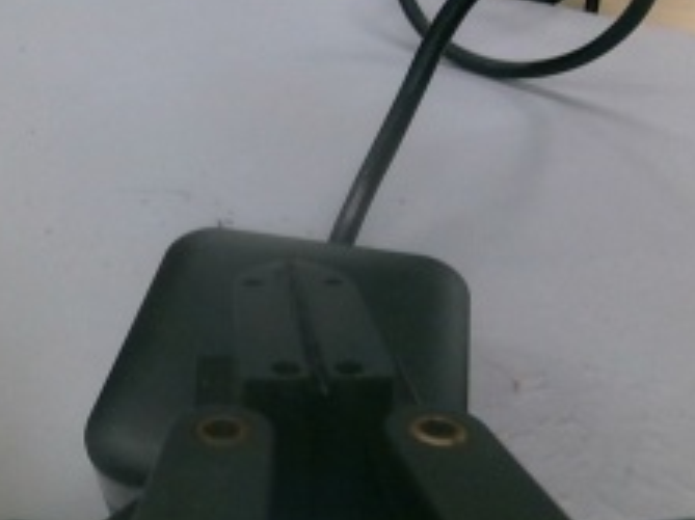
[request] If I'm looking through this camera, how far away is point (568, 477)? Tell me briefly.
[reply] Along the camera's viewing axis, point (568, 477) is 6.7 in out.
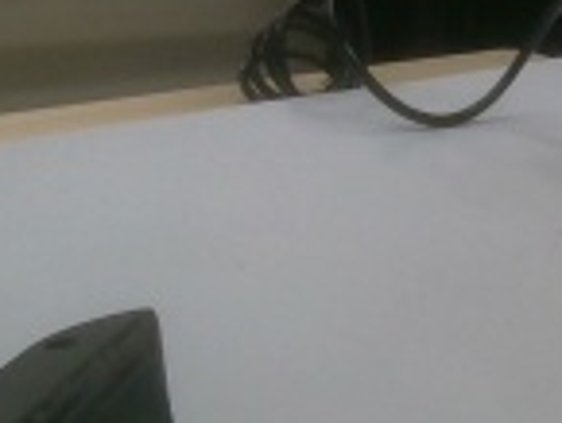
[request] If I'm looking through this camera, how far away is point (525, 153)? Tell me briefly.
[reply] Along the camera's viewing axis, point (525, 153) is 17.7 in out.
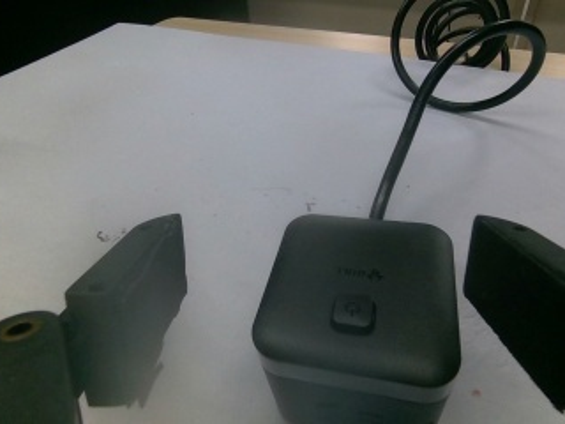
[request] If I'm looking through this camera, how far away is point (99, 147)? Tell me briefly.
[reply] Along the camera's viewing axis, point (99, 147) is 12.5 in out.
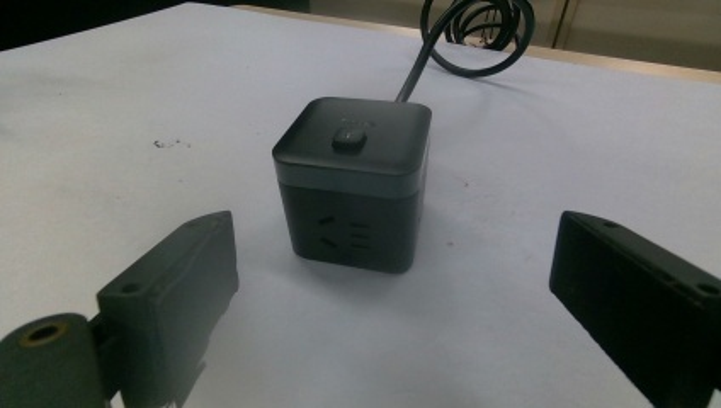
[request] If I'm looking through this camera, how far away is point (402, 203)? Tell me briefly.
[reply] Along the camera's viewing axis, point (402, 203) is 5.6 in out.
